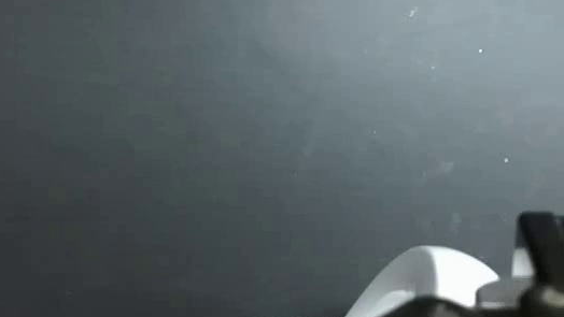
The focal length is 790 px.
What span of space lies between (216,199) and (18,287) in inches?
3.49

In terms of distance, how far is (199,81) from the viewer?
0.358 metres

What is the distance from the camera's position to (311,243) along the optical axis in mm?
359

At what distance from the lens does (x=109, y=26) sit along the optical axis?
35.6cm

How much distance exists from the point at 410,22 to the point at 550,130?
85 millimetres

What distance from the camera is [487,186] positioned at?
0.363 meters

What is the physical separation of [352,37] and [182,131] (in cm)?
8.7

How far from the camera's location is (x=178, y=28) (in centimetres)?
35.8

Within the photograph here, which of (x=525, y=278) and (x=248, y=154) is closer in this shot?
(x=525, y=278)

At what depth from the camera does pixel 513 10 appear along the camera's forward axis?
1.197 feet

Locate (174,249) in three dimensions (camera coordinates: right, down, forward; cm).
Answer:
(-4.6, 4.0, 35.7)

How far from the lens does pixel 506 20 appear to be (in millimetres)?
365

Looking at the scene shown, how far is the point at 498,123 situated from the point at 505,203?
1.52 inches

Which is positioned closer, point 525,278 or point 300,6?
point 525,278

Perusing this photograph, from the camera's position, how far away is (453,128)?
0.363m

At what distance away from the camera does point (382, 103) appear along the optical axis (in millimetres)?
362

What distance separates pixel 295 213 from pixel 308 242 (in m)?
0.014

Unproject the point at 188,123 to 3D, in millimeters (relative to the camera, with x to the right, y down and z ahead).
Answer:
(-39, -15, 358)

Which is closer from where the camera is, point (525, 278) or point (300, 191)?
point (525, 278)

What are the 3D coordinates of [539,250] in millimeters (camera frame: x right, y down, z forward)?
(49, 18, 144)
